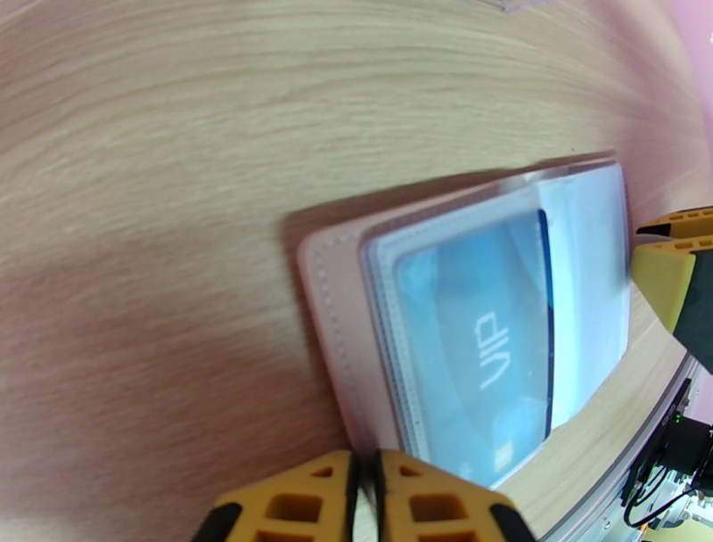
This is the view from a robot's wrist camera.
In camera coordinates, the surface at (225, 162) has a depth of 69 millimetres.
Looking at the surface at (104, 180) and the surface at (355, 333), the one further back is the surface at (355, 333).
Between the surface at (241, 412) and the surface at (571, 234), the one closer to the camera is the surface at (241, 412).
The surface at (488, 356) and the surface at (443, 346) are 17 millimetres apart.
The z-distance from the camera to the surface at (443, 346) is 86 millimetres.
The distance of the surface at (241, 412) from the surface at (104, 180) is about 57 millimetres.
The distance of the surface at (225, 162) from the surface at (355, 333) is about 45 millimetres.
